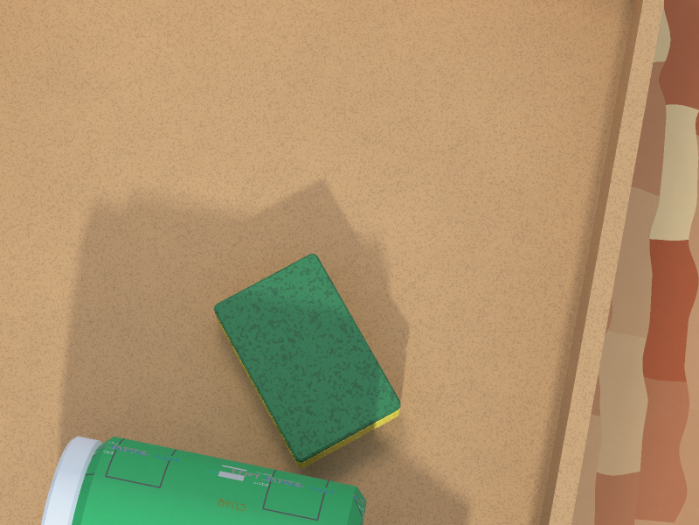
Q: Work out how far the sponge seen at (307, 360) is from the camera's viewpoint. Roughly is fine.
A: 1.03 m
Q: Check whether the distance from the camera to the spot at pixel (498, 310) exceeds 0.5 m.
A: Yes
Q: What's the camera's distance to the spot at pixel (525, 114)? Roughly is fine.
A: 1.09 m
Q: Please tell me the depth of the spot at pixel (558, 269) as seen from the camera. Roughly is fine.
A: 1.07 m
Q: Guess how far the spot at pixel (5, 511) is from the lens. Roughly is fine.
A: 1.03 m
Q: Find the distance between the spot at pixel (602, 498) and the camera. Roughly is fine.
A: 1.04 m
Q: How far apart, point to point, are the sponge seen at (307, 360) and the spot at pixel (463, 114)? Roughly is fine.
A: 0.17 m
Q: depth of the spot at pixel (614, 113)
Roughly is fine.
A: 1.08 m
